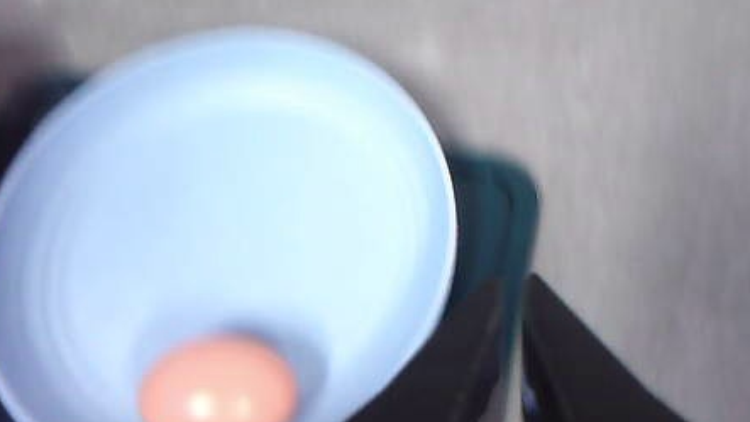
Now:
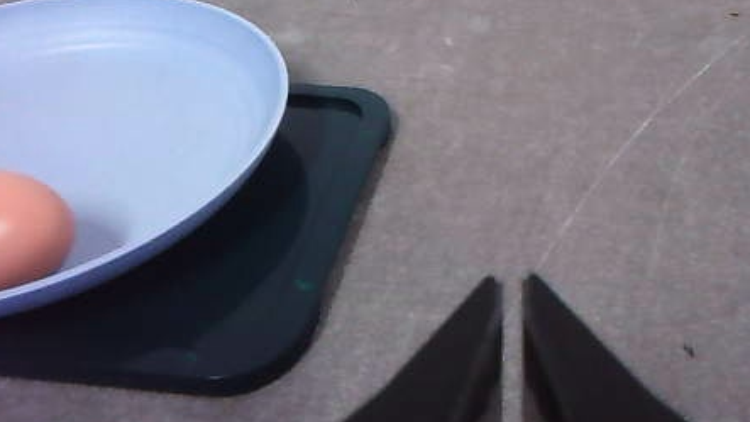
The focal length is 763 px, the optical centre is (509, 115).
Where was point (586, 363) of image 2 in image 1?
on the gripper
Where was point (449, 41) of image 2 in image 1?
[585, 69]
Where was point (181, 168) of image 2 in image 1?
[358, 262]
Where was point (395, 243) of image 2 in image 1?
hidden
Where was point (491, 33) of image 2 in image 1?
[628, 58]
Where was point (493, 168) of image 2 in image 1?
[631, 270]
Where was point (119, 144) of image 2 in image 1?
[298, 224]
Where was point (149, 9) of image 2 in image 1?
[303, 56]
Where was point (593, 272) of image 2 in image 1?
[716, 411]
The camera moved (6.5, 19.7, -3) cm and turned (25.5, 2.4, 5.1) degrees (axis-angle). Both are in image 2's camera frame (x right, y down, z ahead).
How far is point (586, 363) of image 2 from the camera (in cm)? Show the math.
Match in image 1: it moves with the camera, so can't triangulate
Depth ≈ 9.2 cm
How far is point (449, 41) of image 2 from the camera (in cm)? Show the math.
Match in image 1: (585, 69)
Lens distortion: small
Without the rotation = (585, 69) rotated by (-25.5, -2.4, -5.1) degrees = (568, 417)
Disparity in y = 417 - 41 = 376 px
Pixels from centre = 417 - 115 = 302 px
Depth = (focal length * move down - pixels from centre * move ahead) / disparity = (763 * 19.7 - 302 * (-3)) / 376 = (15031.1 - (-906)) / 376 = 15937.1 / 376 = 42.4 cm
